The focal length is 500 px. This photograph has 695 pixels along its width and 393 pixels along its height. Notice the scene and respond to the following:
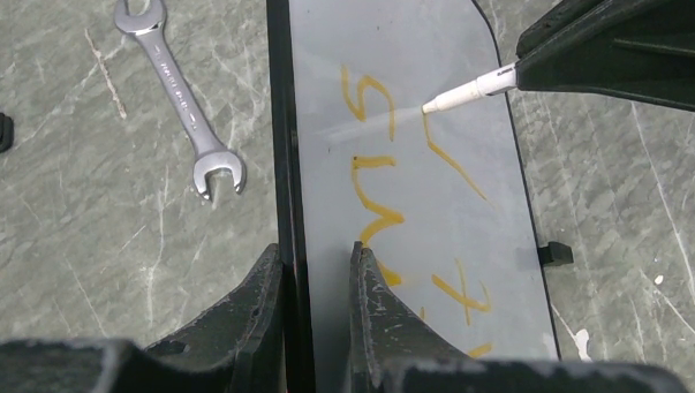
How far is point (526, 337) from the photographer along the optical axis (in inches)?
11.61

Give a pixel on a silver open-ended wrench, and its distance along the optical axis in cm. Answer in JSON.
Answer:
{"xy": [180, 92], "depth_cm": 43.9}

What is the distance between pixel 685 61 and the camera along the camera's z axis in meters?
0.171

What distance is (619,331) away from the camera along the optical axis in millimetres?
377

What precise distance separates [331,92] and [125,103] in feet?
1.121

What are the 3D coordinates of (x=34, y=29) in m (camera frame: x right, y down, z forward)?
(-0.295, -0.157, 0.463)

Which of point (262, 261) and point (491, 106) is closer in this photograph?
point (262, 261)

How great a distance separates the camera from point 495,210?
305mm

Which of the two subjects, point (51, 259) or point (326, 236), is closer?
point (326, 236)

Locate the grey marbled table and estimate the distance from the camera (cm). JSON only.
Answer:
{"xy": [31, 254], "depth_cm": 40.2}

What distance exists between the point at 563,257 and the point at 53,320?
396mm

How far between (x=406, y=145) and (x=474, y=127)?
0.119 meters

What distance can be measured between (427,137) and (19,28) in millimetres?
438

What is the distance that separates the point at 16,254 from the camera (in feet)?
1.319

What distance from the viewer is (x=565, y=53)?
179 mm

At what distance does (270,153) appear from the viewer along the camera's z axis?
1.387 feet

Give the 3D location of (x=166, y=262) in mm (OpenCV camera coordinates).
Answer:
(-145, 53, 398)

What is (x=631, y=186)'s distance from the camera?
1.343 feet

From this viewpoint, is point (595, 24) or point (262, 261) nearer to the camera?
point (262, 261)
